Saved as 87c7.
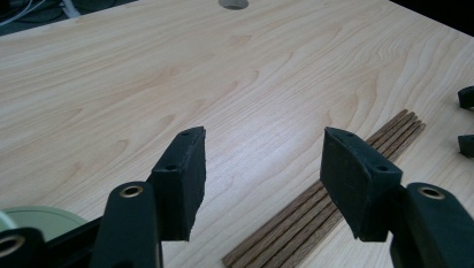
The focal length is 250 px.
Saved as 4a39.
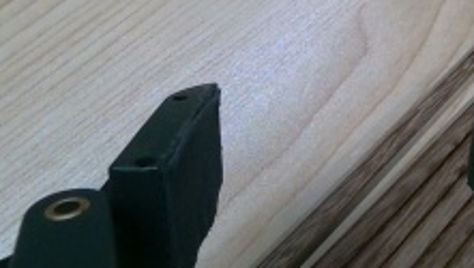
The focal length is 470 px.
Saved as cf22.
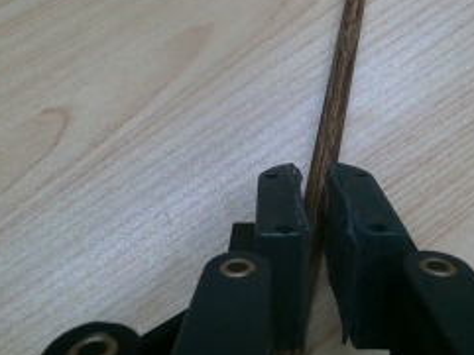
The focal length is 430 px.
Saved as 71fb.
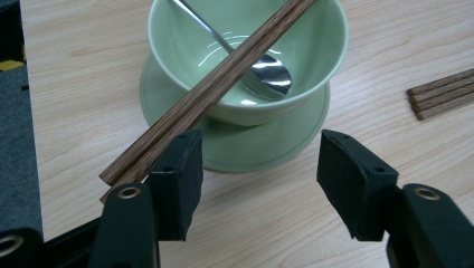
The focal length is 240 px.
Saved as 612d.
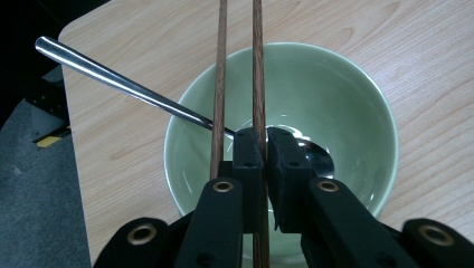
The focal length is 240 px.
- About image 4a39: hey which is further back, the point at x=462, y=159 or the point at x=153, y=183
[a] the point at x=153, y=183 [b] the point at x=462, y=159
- [b] the point at x=462, y=159
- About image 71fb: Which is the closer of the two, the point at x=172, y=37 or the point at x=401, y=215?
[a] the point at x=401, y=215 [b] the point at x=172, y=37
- [a] the point at x=401, y=215
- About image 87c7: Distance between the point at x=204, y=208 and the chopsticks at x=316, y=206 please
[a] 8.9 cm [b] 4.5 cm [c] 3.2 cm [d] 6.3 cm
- [a] 8.9 cm
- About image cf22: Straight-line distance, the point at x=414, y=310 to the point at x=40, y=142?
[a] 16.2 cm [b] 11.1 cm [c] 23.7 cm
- [b] 11.1 cm
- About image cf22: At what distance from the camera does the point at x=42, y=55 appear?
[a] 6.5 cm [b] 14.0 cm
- [b] 14.0 cm
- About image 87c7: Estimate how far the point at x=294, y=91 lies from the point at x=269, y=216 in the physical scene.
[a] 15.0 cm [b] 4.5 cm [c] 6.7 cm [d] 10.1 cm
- [a] 15.0 cm
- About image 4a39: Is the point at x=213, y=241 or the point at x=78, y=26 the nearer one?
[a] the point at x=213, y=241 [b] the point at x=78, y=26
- [a] the point at x=213, y=241
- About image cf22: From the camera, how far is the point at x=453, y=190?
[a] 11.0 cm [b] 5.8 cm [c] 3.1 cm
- [a] 11.0 cm
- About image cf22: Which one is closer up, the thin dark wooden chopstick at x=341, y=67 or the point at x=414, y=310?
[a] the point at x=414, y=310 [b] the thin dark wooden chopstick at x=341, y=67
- [a] the point at x=414, y=310
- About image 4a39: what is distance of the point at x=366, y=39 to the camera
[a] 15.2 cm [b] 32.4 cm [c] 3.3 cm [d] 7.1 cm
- [a] 15.2 cm
